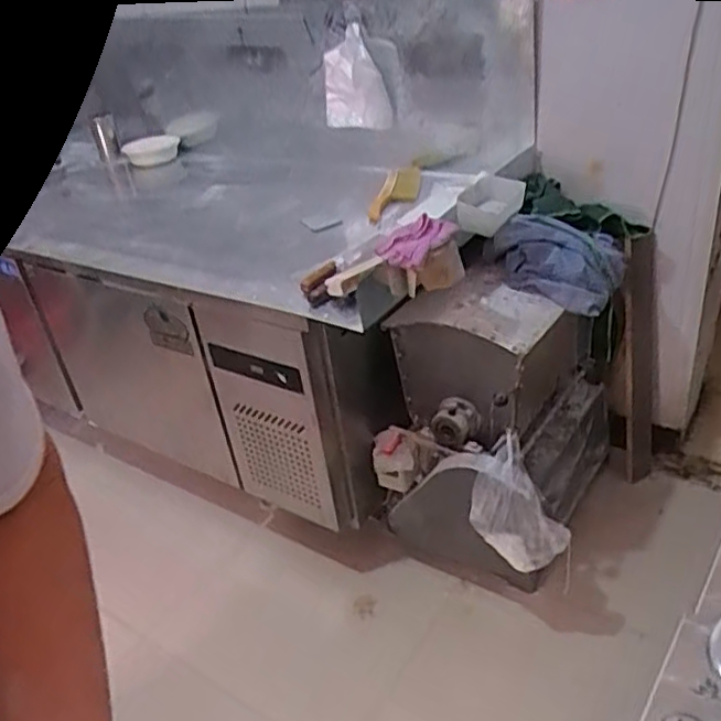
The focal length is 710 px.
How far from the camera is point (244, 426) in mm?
1744

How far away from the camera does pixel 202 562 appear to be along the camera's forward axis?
6.552ft

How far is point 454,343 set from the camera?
1523mm

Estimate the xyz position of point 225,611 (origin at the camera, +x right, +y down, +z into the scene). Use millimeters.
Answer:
(-354, 658, 1854)

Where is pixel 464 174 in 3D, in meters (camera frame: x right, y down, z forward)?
(0.247, -0.440, 1.675)

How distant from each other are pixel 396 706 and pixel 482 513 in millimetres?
725

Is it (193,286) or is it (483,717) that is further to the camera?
(483,717)

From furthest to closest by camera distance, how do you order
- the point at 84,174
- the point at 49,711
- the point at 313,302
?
1. the point at 84,174
2. the point at 313,302
3. the point at 49,711

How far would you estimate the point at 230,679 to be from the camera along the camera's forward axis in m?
1.68

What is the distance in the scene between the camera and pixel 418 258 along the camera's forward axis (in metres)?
1.30

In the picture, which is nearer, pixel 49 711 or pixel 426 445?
pixel 49 711

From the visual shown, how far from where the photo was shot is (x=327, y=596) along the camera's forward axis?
6.008 feet

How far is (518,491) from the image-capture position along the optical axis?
1.51m

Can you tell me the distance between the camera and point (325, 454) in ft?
5.38

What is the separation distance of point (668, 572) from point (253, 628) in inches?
41.09

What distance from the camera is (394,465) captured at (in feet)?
5.40

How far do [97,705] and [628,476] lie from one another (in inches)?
81.35

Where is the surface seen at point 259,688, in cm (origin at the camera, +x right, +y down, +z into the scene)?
(-23.7, 77.2, 166.2)

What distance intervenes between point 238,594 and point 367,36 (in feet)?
4.72

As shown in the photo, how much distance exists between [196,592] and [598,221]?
54.84 inches

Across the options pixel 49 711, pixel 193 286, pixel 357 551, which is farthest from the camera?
pixel 357 551

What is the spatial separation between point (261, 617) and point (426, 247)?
1.08 m

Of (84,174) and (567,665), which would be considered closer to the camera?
(567,665)
